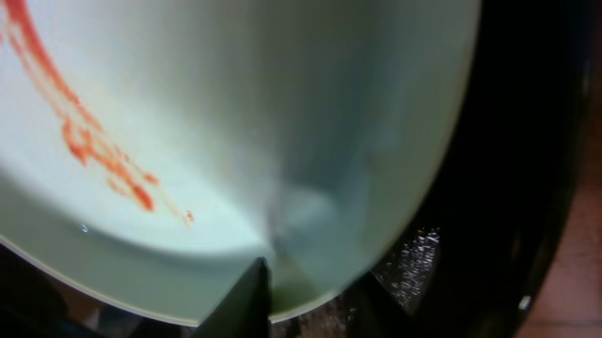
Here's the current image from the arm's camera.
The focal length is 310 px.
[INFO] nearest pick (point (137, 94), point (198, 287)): Point (137, 94).
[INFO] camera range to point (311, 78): 8.0 cm.
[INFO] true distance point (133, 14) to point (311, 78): 5.4 cm.
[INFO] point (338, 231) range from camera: 9.7 cm.
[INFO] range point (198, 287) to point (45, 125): 8.5 cm.
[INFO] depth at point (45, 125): 11.3 cm.
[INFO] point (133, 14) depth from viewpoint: 8.5 cm.
